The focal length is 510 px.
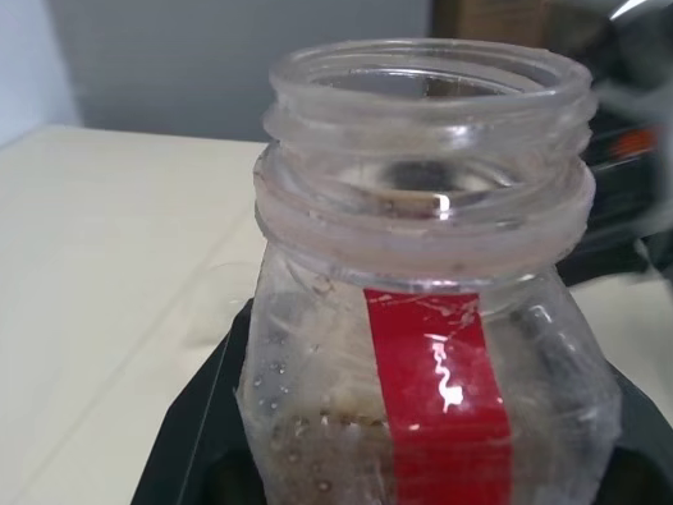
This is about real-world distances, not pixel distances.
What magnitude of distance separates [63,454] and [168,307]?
13.1 centimetres

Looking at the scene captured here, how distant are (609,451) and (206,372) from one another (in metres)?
0.052

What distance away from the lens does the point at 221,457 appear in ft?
0.192

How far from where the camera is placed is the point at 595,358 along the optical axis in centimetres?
6.4

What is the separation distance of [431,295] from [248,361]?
0.025 meters

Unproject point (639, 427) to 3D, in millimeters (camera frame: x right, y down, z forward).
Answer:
(38, 22, 62)

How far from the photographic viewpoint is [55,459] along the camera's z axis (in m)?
0.286

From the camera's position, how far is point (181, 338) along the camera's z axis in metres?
0.367

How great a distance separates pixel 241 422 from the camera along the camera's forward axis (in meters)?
0.062

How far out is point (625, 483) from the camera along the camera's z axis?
0.061 m

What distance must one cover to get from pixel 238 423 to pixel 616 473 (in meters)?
0.048

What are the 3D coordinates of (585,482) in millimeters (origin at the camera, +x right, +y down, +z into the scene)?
(30, 28, 59)

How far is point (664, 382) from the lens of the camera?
1.056ft

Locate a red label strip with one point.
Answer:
(443, 437)

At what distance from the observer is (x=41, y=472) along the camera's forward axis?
11.01 inches
